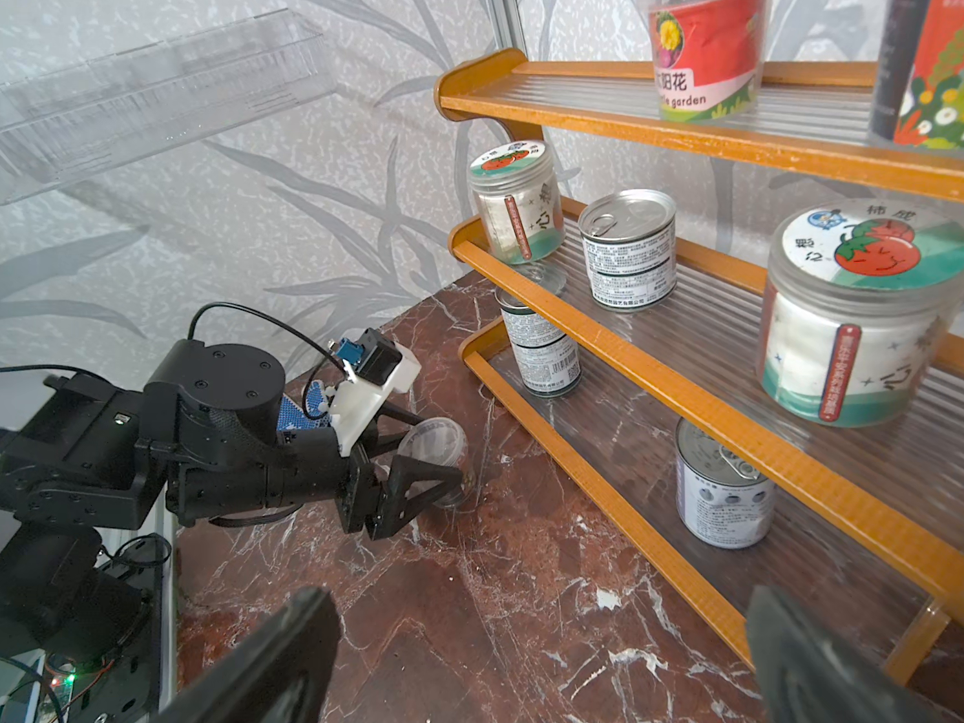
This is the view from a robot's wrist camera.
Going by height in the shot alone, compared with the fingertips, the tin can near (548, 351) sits higher.
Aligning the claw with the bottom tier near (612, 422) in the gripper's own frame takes 7.4 cm to the right and 17.9 cm down.
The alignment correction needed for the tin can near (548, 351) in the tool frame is 0.5 cm to the right and 11.3 cm down.
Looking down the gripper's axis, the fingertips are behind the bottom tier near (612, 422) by 32.5 cm.
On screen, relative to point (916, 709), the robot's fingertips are higher.
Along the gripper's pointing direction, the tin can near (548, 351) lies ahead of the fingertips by 34.9 cm.
